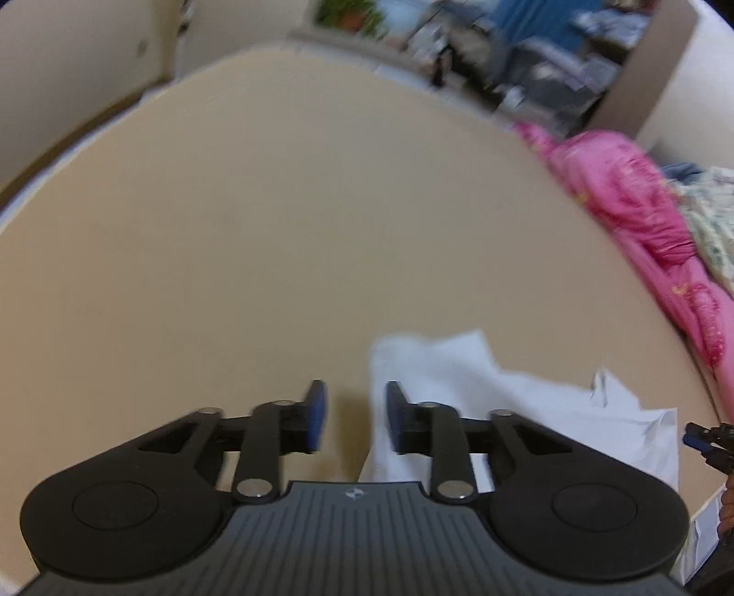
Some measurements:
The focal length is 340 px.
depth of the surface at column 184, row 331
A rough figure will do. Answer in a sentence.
The surface at column 184, row 331 is at a depth of 25 cm.

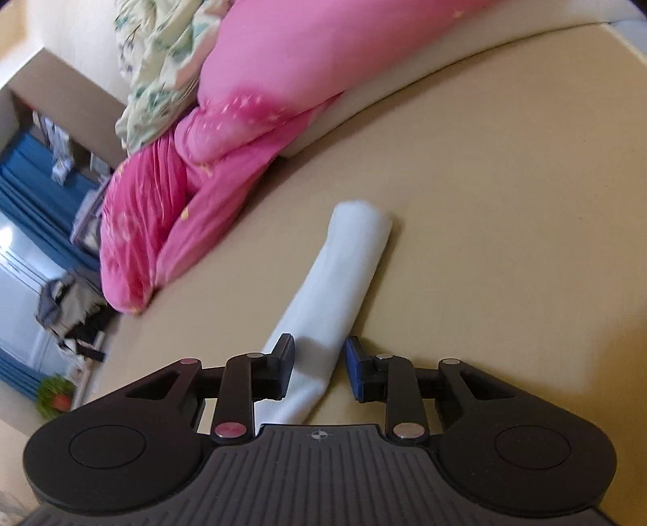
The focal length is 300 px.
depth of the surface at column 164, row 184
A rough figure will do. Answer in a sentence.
The surface at column 164, row 184 is at a depth of 60 cm.

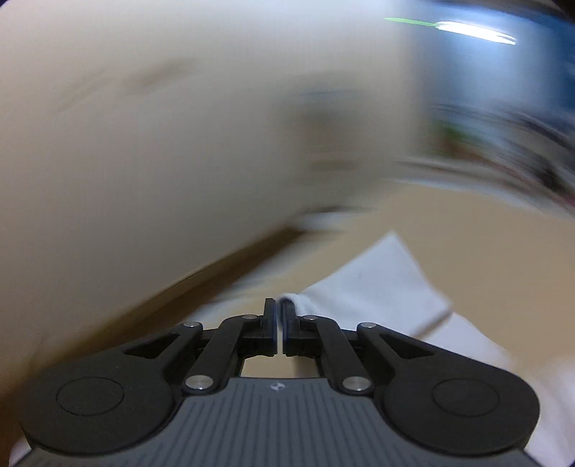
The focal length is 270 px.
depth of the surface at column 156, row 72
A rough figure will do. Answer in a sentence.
The surface at column 156, row 72 is at a depth of 82 cm.

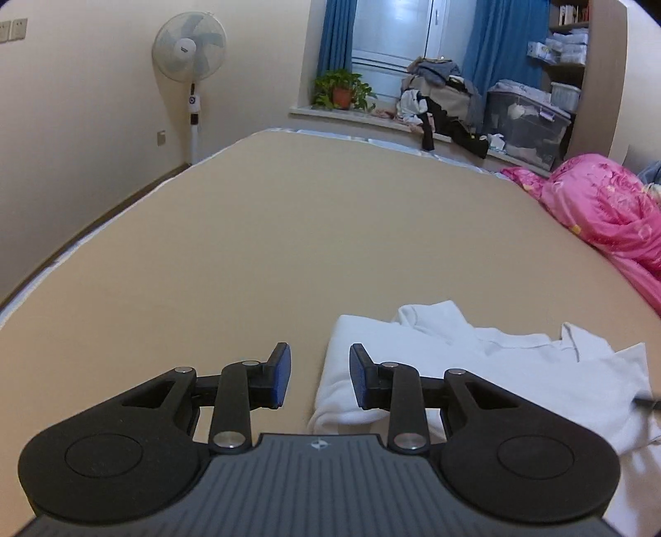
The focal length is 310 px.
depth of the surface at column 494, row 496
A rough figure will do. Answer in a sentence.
The surface at column 494, row 496 is at a depth of 4 cm.

